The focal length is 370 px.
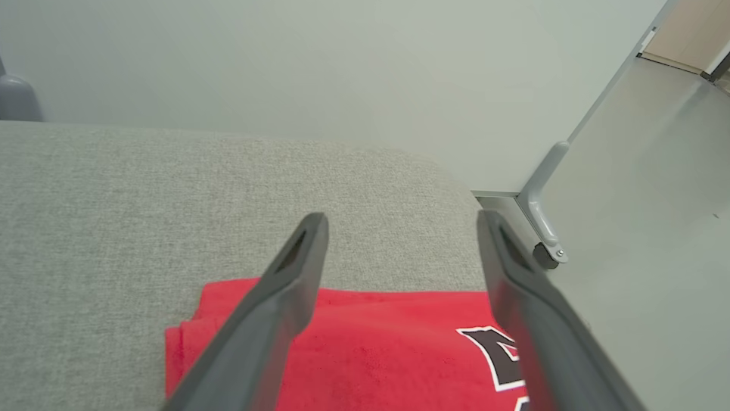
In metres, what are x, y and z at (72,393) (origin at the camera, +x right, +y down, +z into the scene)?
(-0.126, 0.081, 0.166)

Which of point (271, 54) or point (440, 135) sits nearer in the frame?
point (271, 54)

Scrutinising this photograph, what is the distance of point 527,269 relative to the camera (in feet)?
0.272

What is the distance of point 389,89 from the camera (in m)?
0.631

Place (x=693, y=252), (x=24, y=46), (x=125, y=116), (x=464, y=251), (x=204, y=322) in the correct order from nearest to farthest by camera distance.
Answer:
(x=204, y=322), (x=464, y=251), (x=24, y=46), (x=125, y=116), (x=693, y=252)

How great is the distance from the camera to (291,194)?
0.962ft

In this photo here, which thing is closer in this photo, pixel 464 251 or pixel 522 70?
pixel 464 251

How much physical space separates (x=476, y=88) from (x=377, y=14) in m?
0.238

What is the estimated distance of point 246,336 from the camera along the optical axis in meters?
0.073

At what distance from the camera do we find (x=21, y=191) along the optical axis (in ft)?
0.760

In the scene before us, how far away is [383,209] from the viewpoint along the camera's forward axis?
31.0cm

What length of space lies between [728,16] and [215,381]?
148.46 inches

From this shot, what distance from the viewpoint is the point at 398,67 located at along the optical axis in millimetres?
604

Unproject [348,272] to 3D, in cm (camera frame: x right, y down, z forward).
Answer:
(-1.1, 4.5, 25.1)

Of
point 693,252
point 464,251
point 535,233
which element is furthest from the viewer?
point 693,252

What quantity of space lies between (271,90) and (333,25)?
140 millimetres

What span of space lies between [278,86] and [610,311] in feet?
2.842

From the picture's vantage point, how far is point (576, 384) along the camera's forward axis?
0.060 meters

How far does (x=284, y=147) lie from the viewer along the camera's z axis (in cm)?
33.9

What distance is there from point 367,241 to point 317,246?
7.03 inches

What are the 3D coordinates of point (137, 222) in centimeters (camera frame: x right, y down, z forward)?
(-14.0, 1.0, 23.7)

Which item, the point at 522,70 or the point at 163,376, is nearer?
the point at 163,376

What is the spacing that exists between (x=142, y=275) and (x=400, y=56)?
503 mm
